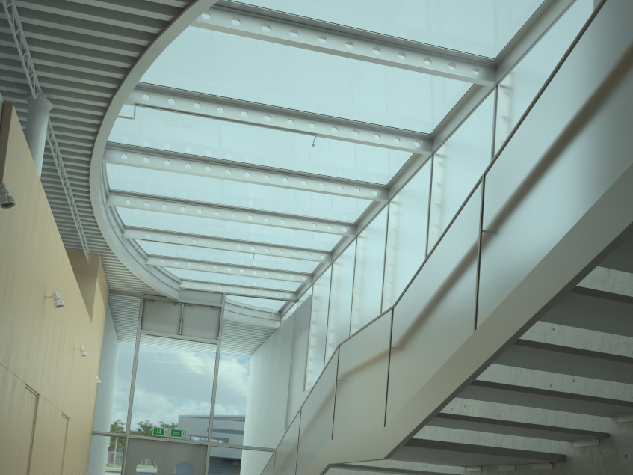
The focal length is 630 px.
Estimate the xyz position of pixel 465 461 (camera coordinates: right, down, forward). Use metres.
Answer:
(1.44, 2.08, 5.74)

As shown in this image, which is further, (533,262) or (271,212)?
(271,212)

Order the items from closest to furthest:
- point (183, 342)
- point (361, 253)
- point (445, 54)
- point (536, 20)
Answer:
point (536, 20), point (445, 54), point (361, 253), point (183, 342)

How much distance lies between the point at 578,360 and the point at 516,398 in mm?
623

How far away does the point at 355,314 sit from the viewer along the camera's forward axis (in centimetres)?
1182

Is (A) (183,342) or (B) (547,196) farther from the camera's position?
(A) (183,342)

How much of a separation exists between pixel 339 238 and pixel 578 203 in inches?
413

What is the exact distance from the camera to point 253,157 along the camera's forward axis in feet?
34.0

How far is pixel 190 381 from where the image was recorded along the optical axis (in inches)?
625

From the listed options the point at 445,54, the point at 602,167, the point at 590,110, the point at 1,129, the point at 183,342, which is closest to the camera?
the point at 602,167

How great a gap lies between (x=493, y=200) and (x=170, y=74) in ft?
18.3

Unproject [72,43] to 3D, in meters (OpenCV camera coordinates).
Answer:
(-2.37, -1.79, 7.15)

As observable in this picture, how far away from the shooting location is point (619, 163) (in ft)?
9.36

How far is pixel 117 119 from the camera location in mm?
9500

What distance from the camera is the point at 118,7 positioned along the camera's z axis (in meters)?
6.65

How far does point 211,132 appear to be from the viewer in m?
9.72

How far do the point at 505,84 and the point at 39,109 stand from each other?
5162mm

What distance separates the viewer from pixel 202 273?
53.1ft

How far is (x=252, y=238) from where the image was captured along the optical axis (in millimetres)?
13711

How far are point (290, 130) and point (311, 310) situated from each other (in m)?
7.07

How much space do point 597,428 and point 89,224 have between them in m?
9.61

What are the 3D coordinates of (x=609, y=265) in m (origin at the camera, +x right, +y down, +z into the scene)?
(1.43, 0.13, 3.16)

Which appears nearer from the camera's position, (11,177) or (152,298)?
(11,177)
